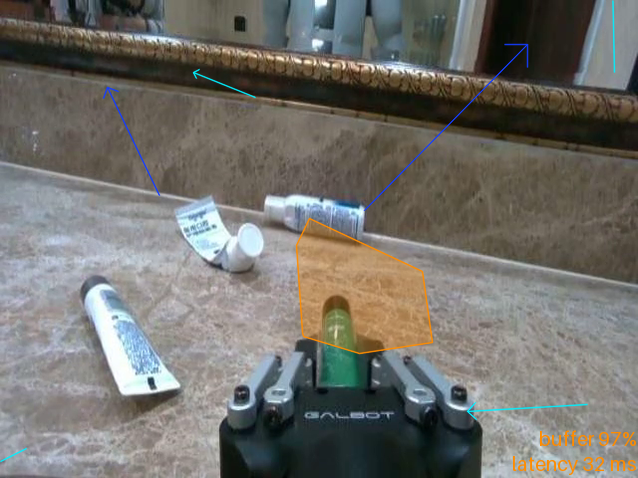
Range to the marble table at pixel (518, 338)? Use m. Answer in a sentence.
It's about 0.299 m away.
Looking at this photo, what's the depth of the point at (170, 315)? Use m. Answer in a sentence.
I'd estimate 0.267 m.
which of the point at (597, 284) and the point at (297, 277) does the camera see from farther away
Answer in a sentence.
The farther one is the point at (597, 284).
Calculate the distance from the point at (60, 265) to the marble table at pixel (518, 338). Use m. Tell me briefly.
0.440 m or so.
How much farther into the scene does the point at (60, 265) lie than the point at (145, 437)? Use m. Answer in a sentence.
That's about 0.137 m.
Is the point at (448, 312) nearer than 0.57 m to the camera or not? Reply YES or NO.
YES
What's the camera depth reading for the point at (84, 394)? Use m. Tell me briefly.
About 0.193 m.
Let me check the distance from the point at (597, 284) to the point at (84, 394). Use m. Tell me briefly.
~0.558 m
